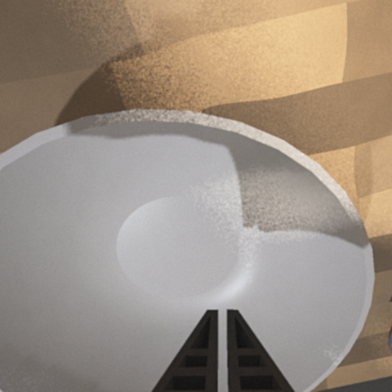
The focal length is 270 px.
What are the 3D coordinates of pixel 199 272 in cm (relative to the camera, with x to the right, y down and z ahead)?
(0.3, 4.4, 15.5)

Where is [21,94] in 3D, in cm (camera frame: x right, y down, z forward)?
(-7.3, -4.3, 12.2)

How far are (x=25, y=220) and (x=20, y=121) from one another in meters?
0.046

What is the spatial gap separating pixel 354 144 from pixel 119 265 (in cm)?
13.9

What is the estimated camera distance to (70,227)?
0.132 metres

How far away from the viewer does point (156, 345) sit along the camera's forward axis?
0.523 ft

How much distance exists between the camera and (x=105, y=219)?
140 mm

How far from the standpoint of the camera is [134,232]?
14.4 cm

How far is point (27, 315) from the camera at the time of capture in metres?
0.130

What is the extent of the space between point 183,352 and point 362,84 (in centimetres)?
13.2

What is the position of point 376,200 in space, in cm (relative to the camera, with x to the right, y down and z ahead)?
(10.1, 0.3, 14.2)

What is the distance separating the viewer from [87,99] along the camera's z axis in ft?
0.401

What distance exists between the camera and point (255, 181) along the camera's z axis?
0.383 ft

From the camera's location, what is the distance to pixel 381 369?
0.662 ft

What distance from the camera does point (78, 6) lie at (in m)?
0.109

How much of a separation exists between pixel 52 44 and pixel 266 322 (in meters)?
0.167
